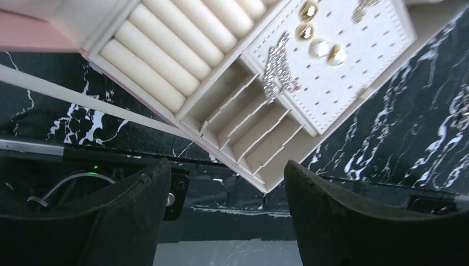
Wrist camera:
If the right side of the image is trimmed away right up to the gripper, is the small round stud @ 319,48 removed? yes
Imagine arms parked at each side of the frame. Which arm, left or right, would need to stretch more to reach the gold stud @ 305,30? left
